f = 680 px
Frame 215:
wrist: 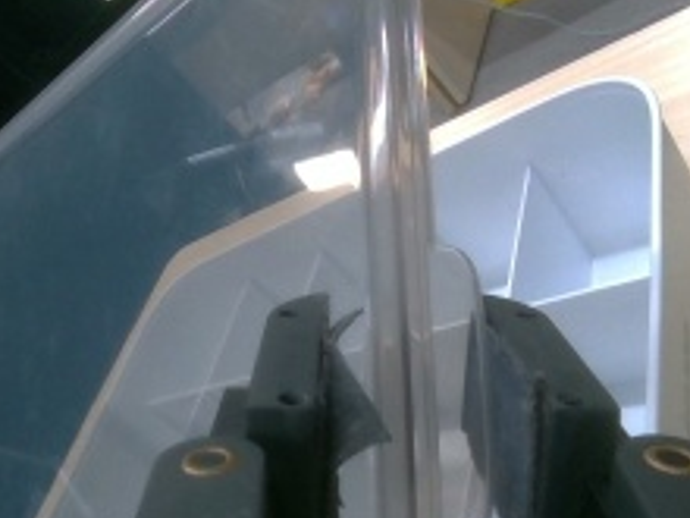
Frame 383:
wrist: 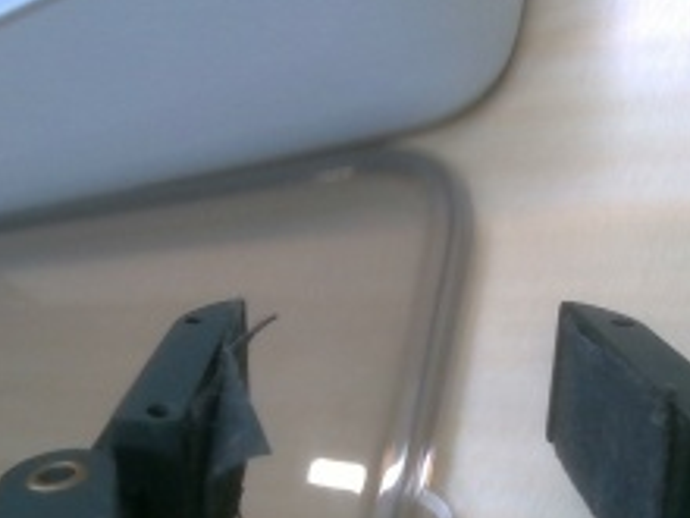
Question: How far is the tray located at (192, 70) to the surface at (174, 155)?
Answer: approx. 4.8 cm

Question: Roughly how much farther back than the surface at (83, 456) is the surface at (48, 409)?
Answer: approx. 14.3 cm

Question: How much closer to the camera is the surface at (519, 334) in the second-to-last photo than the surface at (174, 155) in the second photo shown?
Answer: 15.2 cm

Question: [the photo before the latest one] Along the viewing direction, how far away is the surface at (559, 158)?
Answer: approx. 27.7 cm

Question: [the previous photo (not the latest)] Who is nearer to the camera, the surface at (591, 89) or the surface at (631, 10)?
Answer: the surface at (591, 89)

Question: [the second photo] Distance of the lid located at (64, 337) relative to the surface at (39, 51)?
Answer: approx. 9.1 cm

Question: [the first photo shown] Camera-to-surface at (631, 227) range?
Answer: approx. 28.9 cm

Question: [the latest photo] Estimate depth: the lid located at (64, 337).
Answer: approx. 22.9 cm

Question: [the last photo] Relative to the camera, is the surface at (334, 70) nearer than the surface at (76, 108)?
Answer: yes

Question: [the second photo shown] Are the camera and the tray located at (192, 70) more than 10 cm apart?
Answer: yes

